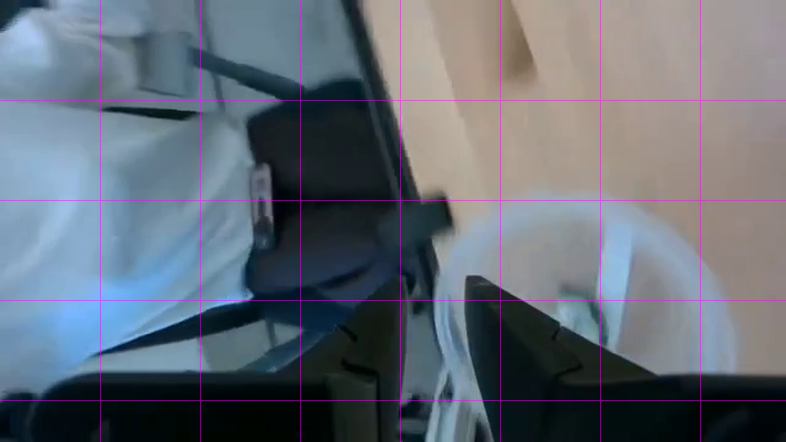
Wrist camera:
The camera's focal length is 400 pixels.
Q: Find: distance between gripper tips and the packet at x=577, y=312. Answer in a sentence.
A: The packet at x=577, y=312 lies roughly 0.111 meters from the fingertips.
